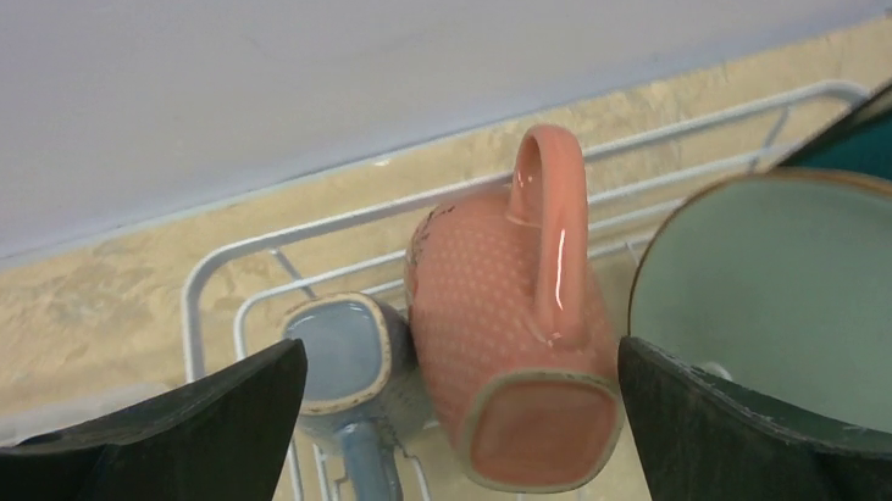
Going by the picture, should the dish rack @ x=679, y=129 be shifted right or left to make it less off-centre?
Left.
Turning the camera which way, left or right, would fail to move the dish rack @ x=679, y=129 toward the centre of the frame?
Left.
